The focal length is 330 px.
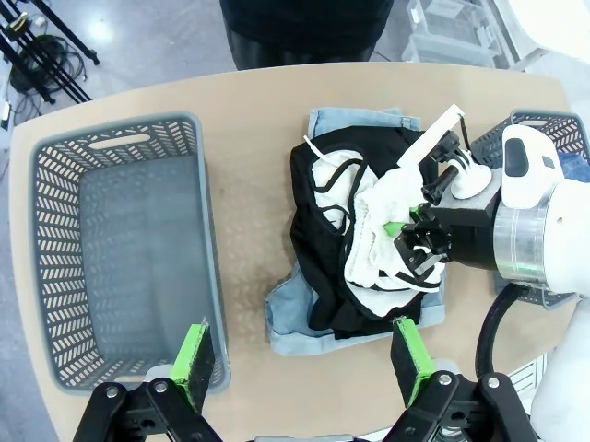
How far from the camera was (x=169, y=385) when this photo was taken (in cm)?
9.3

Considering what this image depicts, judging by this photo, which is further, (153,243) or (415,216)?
(153,243)

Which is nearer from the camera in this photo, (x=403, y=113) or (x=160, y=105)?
(x=160, y=105)

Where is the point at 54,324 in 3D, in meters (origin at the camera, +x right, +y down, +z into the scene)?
(-0.289, 0.124, 0.316)

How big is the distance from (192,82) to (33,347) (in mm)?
503

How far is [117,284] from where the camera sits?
0.422 m

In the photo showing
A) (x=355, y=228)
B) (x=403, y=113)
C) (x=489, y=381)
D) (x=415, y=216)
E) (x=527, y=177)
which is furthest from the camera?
(x=403, y=113)

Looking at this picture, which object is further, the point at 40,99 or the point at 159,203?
the point at 40,99

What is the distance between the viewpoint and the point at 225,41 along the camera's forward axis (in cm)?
140.1

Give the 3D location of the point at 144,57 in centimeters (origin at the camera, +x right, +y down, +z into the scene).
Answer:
(-71.2, -78.6, 134.4)

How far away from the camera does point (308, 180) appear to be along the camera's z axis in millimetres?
399

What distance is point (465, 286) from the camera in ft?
1.609

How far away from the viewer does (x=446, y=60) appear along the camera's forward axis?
1.532m

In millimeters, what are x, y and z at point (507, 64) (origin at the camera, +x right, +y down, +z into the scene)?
(1365, -1005, 1646)

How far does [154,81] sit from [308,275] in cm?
134.2

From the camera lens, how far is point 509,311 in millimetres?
499

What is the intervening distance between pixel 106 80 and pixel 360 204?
4.895ft

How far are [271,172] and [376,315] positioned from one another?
0.245 meters

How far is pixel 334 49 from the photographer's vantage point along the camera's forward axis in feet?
2.069

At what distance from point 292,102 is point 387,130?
154 millimetres

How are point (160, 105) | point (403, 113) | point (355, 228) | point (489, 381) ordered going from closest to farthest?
point (489, 381), point (355, 228), point (160, 105), point (403, 113)

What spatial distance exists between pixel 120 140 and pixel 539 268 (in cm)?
52.4

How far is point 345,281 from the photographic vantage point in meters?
0.407
